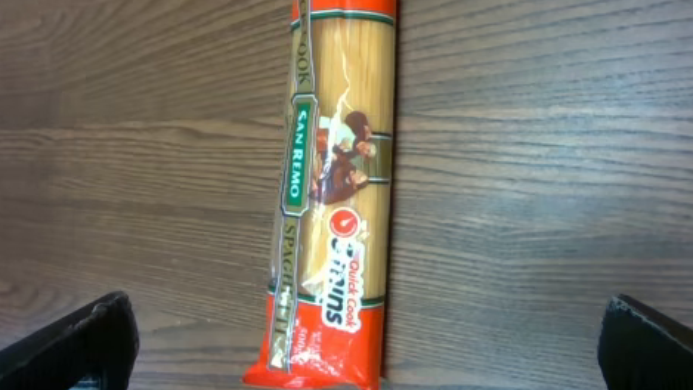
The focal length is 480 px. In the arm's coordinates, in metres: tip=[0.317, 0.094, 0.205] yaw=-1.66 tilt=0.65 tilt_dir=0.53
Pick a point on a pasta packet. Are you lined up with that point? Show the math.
Pasta packet: pixel (321, 347)
Where the gripper would land, going straight down: (510, 230)
Gap right in the picture ≈ -0.109 m
Gap up in the picture ≈ -0.074 m
Picture right, in the arm's axes = (cos(yaw), sin(yaw)) = (cos(-1.66), sin(-1.66)) = (-0.089, -0.996)
Picture up, in the arm's axes = (-sin(yaw), cos(yaw)) = (0.996, -0.089)
Move = gap right × picture right + gap up × picture up = -0.109 × (-0.089, -0.996) + (-0.074) × (0.996, -0.089) = (-0.064, 0.115) m
New position = tip + move = (0.317, 0.094) + (-0.064, 0.115) = (0.253, 0.209) m
Length of the move = √((-0.064)² + 0.115²) = 0.132 m
Lined up (within 0.02 m)? 0.132 ≥ 0.02, so no
